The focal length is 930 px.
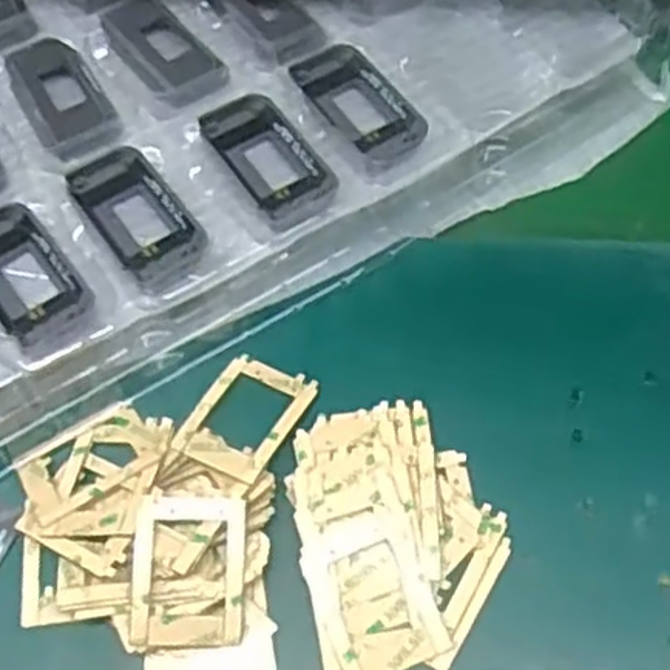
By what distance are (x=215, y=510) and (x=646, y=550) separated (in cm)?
16.3

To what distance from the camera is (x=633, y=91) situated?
18.51 inches

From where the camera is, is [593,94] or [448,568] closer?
[448,568]

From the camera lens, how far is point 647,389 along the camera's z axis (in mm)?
387

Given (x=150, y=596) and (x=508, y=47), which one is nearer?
(x=150, y=596)

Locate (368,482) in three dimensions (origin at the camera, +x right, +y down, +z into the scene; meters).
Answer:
(0.013, 0.057, 0.361)

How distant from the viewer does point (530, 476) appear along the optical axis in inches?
14.53

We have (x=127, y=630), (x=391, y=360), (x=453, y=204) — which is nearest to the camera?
(x=127, y=630)

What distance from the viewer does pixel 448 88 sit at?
1.472 ft

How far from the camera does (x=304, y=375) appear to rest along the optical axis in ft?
1.28

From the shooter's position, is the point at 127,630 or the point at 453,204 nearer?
the point at 127,630

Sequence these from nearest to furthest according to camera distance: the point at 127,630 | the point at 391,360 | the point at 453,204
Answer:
the point at 127,630
the point at 391,360
the point at 453,204

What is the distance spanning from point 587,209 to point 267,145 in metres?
0.15

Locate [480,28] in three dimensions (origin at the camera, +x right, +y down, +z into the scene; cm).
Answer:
(7.4, -15.6, 47.3)

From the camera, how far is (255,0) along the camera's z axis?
0.48 meters

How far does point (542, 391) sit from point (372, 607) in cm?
11.5

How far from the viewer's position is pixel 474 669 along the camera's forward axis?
1.096 feet

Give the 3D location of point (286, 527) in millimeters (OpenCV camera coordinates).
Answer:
(-19, 74, 357)

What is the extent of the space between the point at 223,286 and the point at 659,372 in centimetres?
18.5

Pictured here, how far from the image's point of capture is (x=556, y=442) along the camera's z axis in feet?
1.24

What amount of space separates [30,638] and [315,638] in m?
0.11

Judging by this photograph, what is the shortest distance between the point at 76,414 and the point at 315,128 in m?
0.17

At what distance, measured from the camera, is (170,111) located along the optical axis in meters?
0.44
